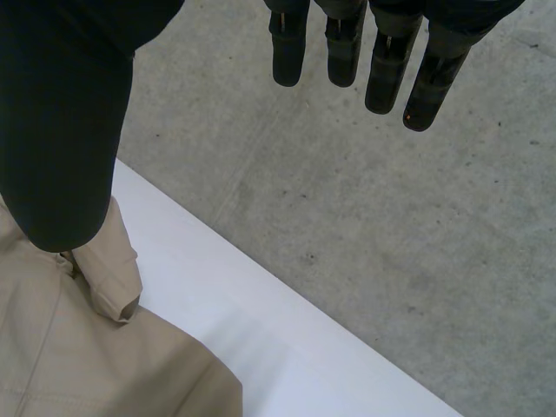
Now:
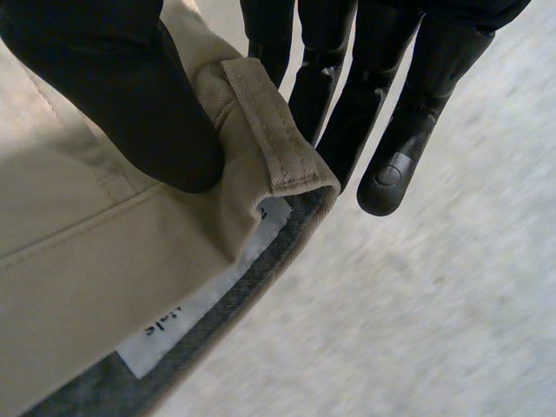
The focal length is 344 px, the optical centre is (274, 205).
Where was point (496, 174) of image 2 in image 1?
out of view
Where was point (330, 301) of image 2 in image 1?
[455, 112]
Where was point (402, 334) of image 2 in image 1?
[549, 118]
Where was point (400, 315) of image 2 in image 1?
[542, 99]
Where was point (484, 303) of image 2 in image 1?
out of view
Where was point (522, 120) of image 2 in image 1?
out of view
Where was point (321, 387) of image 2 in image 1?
[466, 199]
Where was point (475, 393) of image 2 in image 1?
out of view
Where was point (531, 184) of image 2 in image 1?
out of view
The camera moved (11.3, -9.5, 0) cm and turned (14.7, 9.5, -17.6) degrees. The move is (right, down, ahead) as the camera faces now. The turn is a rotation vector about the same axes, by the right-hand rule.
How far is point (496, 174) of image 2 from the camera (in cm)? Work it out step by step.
In image 1: out of view, so can't triangulate
Estimated depth ≈ 62.5 cm
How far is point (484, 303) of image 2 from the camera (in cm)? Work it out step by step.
In image 1: out of view, so can't triangulate
Estimated depth ≈ 59.2 cm
